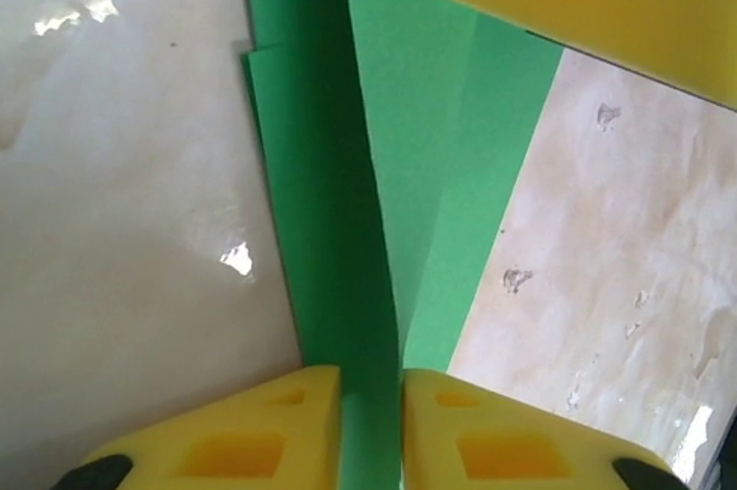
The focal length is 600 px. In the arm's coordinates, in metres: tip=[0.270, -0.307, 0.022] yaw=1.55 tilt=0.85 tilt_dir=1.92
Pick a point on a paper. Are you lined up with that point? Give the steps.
Paper: pixel (348, 191)
Where the gripper would land, going straight down: (371, 395)
Offset right in the picture: about -0.003 m
Offset up in the picture: about 0.033 m
Picture right, in the arm's axes = (cos(yaw), sin(yaw)) = (cos(1.55), sin(1.55)) = (0.021, 1.000)
Picture up, in the arm's axes = (-sin(yaw), cos(yaw)) = (-1.000, 0.021)
Move = offset right * picture right + offset up * picture up = -0.003 * (0.021, 1.000) + 0.033 * (-1.000, 0.021) = (-0.033, -0.002) m
Goal = tip + move = (0.270, -0.307) + (-0.033, -0.002) = (0.237, -0.309) m
Distance to move = sqrt((-0.033)^2 + (-0.002)^2) = 0.033 m
Lined up (within 0.02 m)? 0.033 >= 0.02, so no
